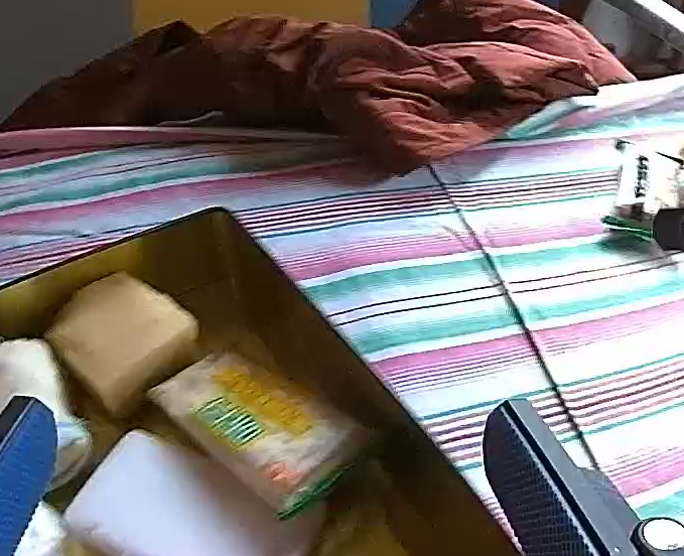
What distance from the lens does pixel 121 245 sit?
0.31 meters

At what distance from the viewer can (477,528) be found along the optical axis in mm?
211

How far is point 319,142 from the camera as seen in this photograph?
470 millimetres

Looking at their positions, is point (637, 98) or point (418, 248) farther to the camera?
point (637, 98)

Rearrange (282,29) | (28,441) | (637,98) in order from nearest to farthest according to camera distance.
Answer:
(28,441) < (282,29) < (637,98)

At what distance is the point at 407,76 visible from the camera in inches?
17.47

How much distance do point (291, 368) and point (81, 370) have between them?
10.5 centimetres

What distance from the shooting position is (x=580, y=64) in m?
0.50

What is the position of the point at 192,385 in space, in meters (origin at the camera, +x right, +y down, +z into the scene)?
(-0.067, 0.050, 0.275)

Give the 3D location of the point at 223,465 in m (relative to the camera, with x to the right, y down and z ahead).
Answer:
(-0.049, 0.080, 0.251)

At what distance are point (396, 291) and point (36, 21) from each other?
812 mm

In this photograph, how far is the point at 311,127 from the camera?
46.5 centimetres

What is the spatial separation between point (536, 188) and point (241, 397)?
0.917ft

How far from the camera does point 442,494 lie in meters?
0.23

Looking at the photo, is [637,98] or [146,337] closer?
[146,337]

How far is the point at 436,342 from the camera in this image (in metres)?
0.33

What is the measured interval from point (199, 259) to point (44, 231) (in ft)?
0.47

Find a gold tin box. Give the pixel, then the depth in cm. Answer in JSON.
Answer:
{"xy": [265, 270], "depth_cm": 30.3}

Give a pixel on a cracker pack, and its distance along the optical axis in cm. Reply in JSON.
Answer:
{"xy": [262, 430], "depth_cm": 24.8}
